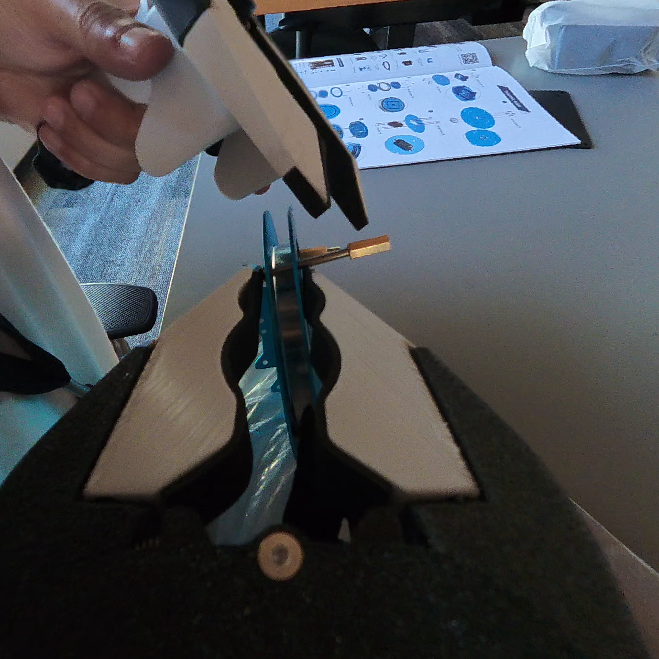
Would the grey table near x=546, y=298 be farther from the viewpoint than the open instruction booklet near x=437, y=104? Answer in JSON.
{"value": false}
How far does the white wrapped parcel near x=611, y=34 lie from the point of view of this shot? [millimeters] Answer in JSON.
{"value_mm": 471}
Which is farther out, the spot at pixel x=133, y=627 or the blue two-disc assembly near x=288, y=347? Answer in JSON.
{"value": "blue two-disc assembly near x=288, y=347"}
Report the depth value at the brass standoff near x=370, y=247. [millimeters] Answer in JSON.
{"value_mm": 147}
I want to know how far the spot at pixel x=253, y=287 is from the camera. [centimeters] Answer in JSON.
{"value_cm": 11.8}
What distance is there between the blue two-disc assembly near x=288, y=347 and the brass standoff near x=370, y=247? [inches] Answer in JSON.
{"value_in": 2.0}
